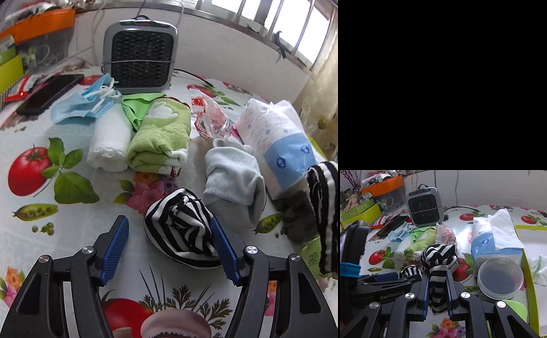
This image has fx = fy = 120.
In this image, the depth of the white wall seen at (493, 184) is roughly 19.4 in.
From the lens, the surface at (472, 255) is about 8.1 in away.
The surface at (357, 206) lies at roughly 19.5 in from the camera.
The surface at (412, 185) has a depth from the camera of 25.5 in.
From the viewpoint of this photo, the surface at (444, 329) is 6.2 in away.
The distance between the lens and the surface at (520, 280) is 5.2 in.
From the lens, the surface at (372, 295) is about 4.1 in away.
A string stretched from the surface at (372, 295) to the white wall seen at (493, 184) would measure 25.9 in.
